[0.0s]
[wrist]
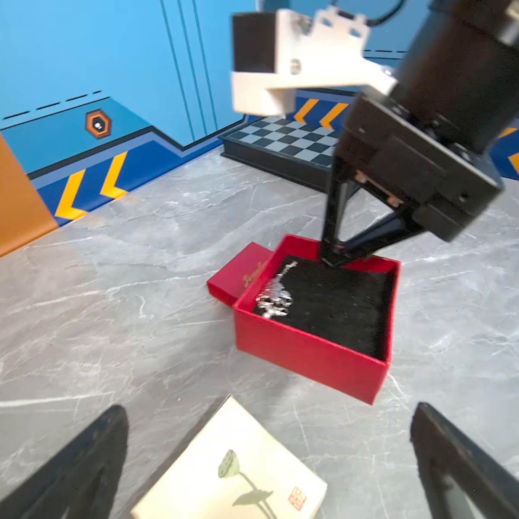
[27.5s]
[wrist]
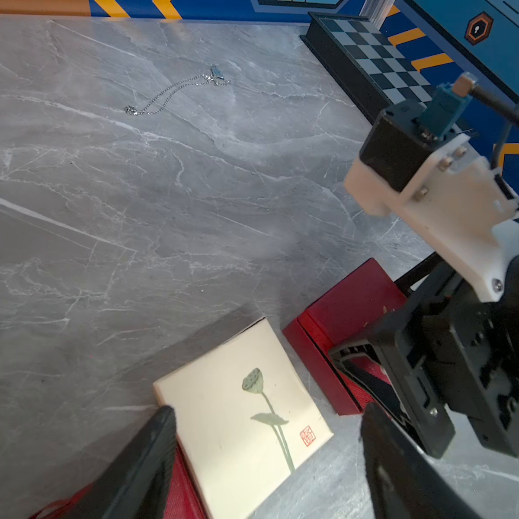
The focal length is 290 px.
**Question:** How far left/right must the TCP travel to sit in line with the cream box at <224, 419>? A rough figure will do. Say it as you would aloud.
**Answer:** three centimetres to the left

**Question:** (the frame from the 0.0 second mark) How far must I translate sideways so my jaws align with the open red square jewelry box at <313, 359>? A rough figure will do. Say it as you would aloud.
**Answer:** two centimetres to the right

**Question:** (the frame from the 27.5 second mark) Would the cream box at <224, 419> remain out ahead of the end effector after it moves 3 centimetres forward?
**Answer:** yes

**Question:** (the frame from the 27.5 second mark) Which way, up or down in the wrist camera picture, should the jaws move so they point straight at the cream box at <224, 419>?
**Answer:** down

